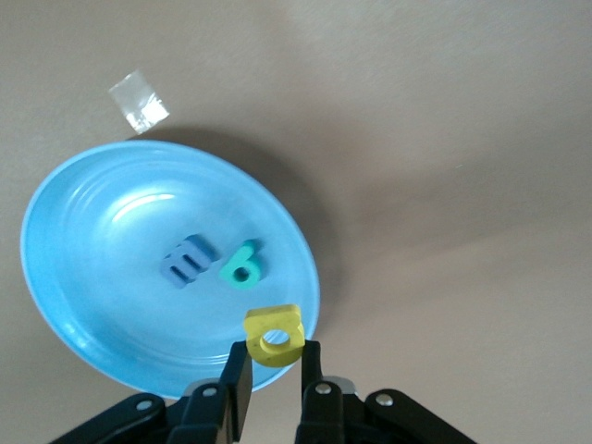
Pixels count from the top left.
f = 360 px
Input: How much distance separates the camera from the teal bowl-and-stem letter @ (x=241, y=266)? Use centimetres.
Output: 23.7 centimetres
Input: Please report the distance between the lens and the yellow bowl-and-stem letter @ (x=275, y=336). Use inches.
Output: 5.9 inches
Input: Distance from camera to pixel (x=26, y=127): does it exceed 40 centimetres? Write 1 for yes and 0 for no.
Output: 0
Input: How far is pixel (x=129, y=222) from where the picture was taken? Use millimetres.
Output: 241 millimetres
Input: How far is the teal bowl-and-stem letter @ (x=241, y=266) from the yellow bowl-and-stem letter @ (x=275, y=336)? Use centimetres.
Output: 9.3 centimetres
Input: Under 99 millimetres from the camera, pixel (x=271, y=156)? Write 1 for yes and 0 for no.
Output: 0
